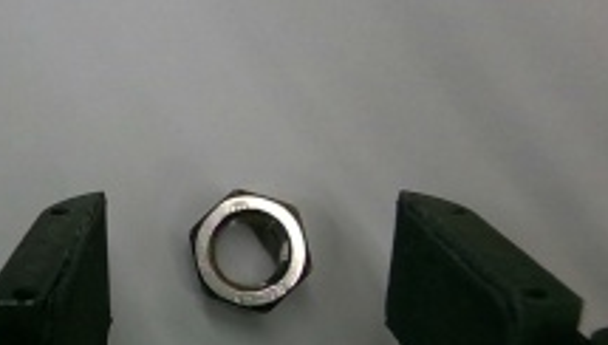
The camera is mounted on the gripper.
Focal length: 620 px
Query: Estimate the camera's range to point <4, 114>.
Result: around 12.3 cm
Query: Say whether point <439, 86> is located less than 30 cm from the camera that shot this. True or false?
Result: true
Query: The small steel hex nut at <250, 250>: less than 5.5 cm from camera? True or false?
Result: false
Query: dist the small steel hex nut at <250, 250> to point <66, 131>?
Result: around 4.6 cm
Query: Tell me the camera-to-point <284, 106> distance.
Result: around 13.1 cm
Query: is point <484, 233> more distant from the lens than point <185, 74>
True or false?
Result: false
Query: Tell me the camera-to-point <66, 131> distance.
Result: around 12.4 cm
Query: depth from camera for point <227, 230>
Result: around 12.3 cm
